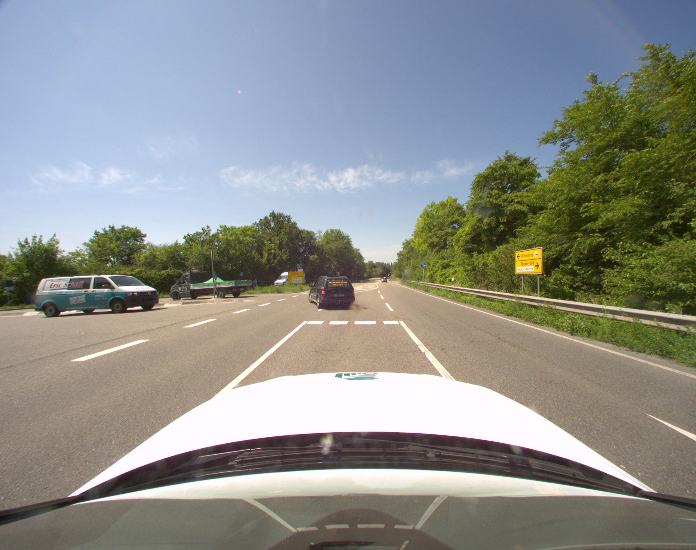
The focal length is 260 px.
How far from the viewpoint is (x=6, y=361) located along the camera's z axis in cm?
484

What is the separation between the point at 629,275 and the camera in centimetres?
707

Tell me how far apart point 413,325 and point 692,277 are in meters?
6.82

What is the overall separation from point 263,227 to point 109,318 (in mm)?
46321

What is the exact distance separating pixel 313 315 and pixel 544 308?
754 centimetres

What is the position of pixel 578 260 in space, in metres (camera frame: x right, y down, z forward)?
(8.43, -0.48, 9.74)

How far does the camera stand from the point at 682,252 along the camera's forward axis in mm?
6509

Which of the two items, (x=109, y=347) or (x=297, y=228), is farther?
(x=297, y=228)

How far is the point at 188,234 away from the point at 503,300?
153 ft

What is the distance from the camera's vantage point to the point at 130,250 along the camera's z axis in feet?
122

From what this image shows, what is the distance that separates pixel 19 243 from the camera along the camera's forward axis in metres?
26.6

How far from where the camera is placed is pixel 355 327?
7657 mm

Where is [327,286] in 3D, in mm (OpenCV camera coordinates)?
(-1099, 576, 11287)

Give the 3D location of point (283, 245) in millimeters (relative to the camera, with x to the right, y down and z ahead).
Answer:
(-14160, -5774, 53580)

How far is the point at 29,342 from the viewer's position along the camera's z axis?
21.2ft

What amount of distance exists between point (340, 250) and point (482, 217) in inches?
2113

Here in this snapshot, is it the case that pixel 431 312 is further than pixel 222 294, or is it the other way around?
pixel 222 294

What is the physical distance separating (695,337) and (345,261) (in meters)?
75.2

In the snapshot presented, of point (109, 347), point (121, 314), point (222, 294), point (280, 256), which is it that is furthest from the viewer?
point (280, 256)

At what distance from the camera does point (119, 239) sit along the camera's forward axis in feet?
123

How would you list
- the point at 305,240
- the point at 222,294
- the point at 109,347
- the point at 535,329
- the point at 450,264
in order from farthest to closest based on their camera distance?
the point at 305,240 > the point at 450,264 > the point at 222,294 > the point at 535,329 > the point at 109,347

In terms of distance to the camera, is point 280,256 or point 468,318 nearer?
point 468,318

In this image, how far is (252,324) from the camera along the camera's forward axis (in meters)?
7.96
